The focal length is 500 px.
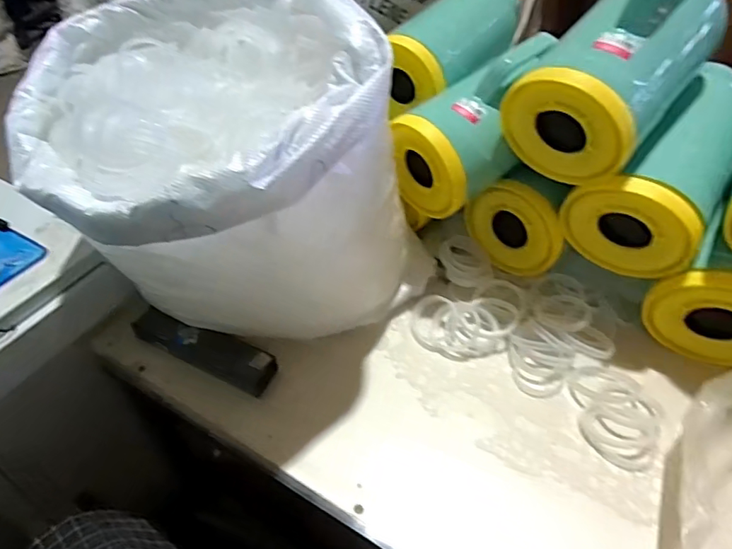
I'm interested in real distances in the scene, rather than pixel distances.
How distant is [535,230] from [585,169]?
0.389ft

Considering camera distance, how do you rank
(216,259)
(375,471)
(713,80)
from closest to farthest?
(216,259) < (375,471) < (713,80)

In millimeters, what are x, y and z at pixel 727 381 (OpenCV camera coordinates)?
(351, 104, 545)

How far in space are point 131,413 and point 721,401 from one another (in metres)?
0.750

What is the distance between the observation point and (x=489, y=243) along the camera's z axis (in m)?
0.715

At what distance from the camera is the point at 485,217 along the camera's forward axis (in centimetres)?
69.7

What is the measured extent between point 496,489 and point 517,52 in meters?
0.471

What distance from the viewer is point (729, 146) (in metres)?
0.584

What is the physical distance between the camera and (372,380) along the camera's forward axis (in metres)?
0.611

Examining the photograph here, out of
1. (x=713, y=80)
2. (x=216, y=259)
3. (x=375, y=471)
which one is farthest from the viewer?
(x=713, y=80)

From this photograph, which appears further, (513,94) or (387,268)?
(387,268)

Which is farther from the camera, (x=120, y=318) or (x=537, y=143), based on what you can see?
(x=120, y=318)

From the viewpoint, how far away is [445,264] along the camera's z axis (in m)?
0.710

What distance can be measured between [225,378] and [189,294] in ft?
0.523

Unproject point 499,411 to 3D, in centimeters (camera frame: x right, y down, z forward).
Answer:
(14.5, 15.1, 58.9)

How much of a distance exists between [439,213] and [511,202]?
10.1 centimetres

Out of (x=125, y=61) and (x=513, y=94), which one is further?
(x=513, y=94)

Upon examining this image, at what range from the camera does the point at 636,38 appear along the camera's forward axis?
49.9 cm

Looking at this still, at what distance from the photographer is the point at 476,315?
64.0cm

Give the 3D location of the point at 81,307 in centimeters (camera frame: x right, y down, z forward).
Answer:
(-35.5, 4.1, 59.0)

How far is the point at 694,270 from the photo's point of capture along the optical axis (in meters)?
0.574

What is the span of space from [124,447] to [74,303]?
301 mm

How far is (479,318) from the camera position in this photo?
64.3cm
